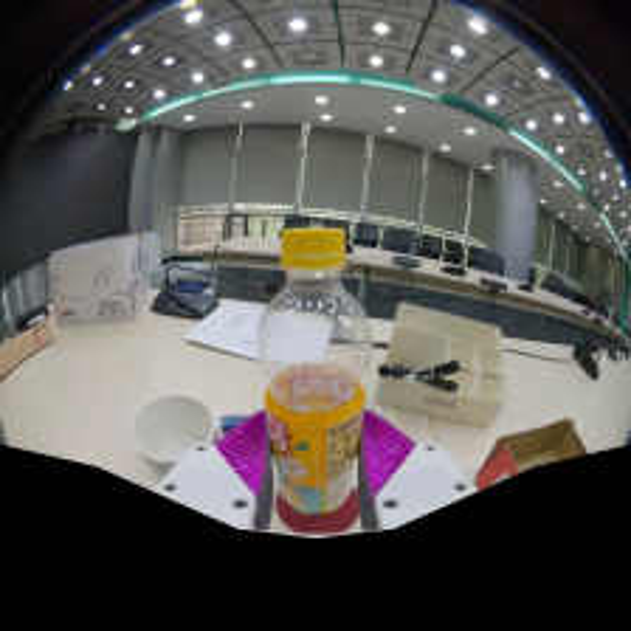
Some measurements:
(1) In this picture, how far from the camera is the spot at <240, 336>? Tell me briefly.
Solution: Around 1.6 ft.
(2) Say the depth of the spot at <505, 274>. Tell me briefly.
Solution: Somewhere near 10.3 ft.
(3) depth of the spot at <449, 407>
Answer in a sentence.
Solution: It's 1.0 ft away.
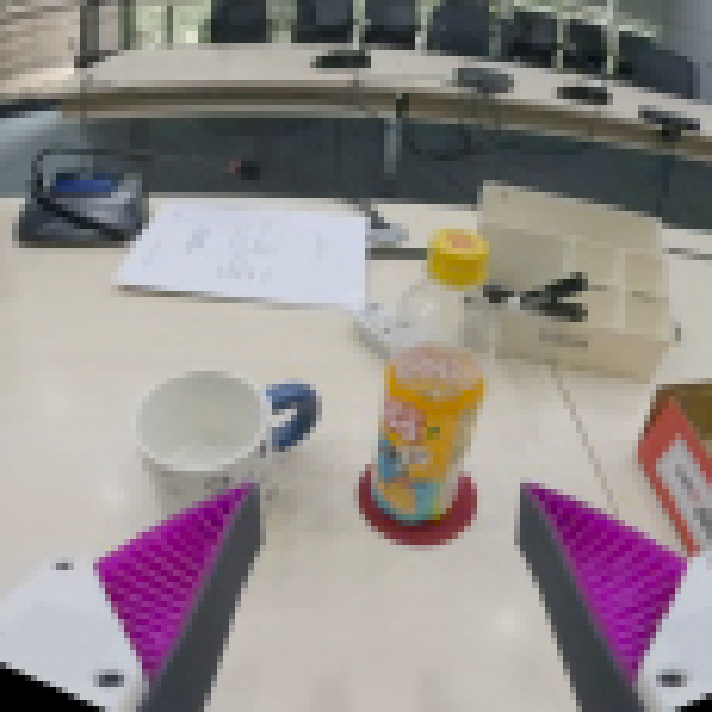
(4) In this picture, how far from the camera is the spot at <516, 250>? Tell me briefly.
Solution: Around 1.8 ft.
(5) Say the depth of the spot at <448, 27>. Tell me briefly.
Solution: Somewhere near 13.8 ft.
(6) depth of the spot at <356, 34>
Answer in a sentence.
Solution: It's 14.3 ft away.
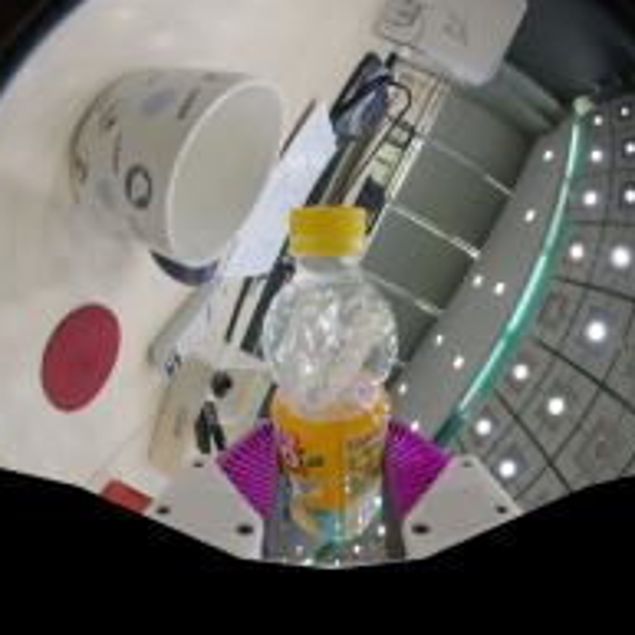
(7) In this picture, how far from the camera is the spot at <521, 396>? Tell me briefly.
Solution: Around 7.4 ft.
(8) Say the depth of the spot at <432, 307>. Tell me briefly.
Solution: Somewhere near 17.5 ft.
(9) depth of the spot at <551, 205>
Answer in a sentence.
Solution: It's 8.8 ft away.
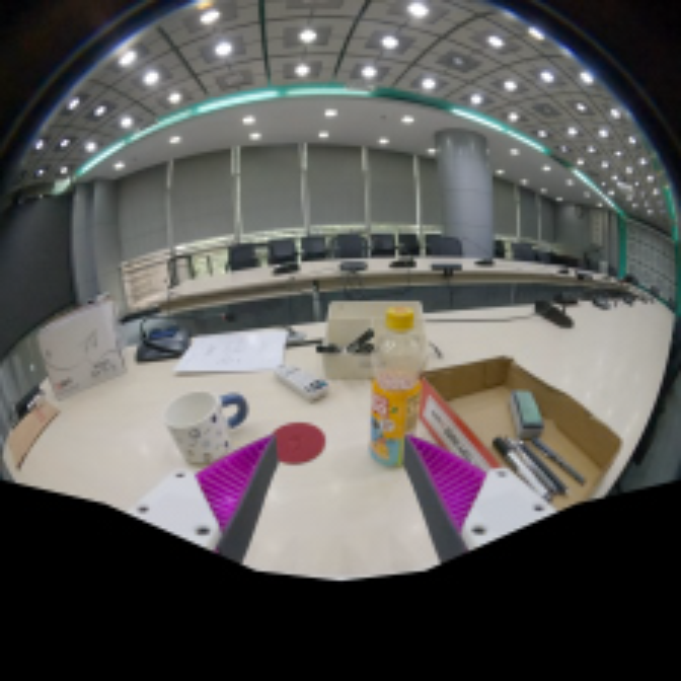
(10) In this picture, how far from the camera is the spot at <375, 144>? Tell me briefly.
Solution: Around 14.9 ft.
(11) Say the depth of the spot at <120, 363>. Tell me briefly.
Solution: Somewhere near 1.9 ft.
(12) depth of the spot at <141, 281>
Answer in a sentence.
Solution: It's 13.7 ft away.
